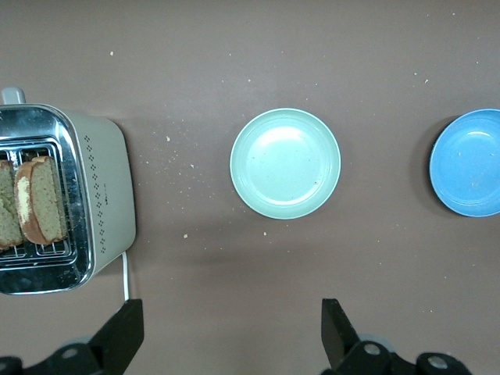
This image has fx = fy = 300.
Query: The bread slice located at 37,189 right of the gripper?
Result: No
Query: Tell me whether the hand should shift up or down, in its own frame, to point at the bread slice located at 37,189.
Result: Up
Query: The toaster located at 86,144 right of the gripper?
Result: No
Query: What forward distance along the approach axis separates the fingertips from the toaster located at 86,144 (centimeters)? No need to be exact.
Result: 25 cm
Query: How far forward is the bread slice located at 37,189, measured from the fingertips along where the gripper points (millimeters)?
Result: 186 mm
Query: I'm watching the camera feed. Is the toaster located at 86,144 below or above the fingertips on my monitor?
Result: Above
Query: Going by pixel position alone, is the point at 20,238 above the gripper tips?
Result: Yes
